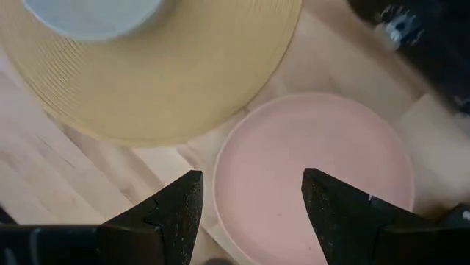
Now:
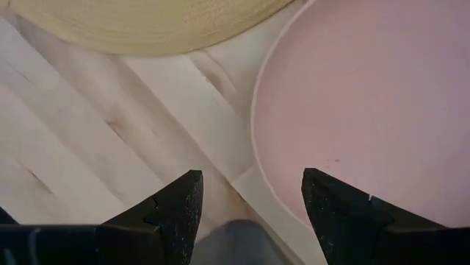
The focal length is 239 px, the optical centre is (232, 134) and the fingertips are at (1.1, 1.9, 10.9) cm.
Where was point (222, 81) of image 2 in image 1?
[197, 163]
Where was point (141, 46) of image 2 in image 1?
[143, 141]
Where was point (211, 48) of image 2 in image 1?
[189, 141]
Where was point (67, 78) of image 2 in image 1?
[95, 162]
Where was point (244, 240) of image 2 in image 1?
out of view
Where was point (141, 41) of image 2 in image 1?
[143, 138]
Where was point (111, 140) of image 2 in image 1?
[123, 202]
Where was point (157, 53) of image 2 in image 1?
[154, 145]
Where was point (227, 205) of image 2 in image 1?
[205, 247]
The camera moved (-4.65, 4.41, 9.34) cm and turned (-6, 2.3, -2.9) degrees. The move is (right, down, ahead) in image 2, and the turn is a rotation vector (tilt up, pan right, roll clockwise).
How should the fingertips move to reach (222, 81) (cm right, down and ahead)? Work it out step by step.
Same point in image 1: (197, 163)
Lens distortion: small
Corrected for the turn = (197, 163) rotated by (6, -2.3, 2.9) degrees = (187, 136)
Parallax in y = 136 − 81 = 55 px
Pixels from centre = 136 − 134 = 2 px
Depth = (focal length × move down − pixels from centre × move ahead) ÷ parallax = (239 × 4.41 − 2 × 9.34) ÷ 55 = (1053.99 − 18.68) ÷ 55 = 1035.31 ÷ 55 = 18.8 cm
Right of the camera = (x − centre x) × depth ÷ focal length = (222 − 232) × 18.8 ÷ 239 = -0.8 cm
Down from the camera = (y − centre y) × depth ÷ focal length = (81 − 134) × 18.8 ÷ 239 = -4.2 cm
Offset = (right, down, depth) − fingertips = (-0.8, -4.2, 18.8) − (1.1, 1.9, 10.9) = (-1.9, -6.1, 7.9) cm
If I closed now, would that point be between the fingertips? no
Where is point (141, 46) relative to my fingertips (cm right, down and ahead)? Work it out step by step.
Same point in image 1: (143, 141)
Lens distortion: small
Corrected for the turn = (143, 141) rotated by (6, -2.3, 2.9) degrees = (132, 111)
Parallax in y = 111 − 46 = 65 px
Pixels from centre = 111 − 134 = -23 px
Depth = (focal length × move down − pixels from centre × move ahead) ÷ parallax = (239 × 4.41 − (-23) × 9.34) ÷ 65 = (1053.99 − (-214.82)) ÷ 65 = 1268.81 ÷ 65 = 19.5 cm
Right of the camera = (x − centre x) × depth ÷ focal length = (141 − 232) × 19.5 ÷ 239 = -7.4 cm
Down from the camera = (y − centre y) × depth ÷ focal length = (46 − 134) × 19.5 ÷ 239 = -7.2 cm
Offset = (right, down, depth) − fingertips = (-7.4, -7.2, 19.5) − (1.1, 1.9, 10.9) = (-8.5, -9.1, 8.6) cm
If I closed now, would that point be between the fingertips? no
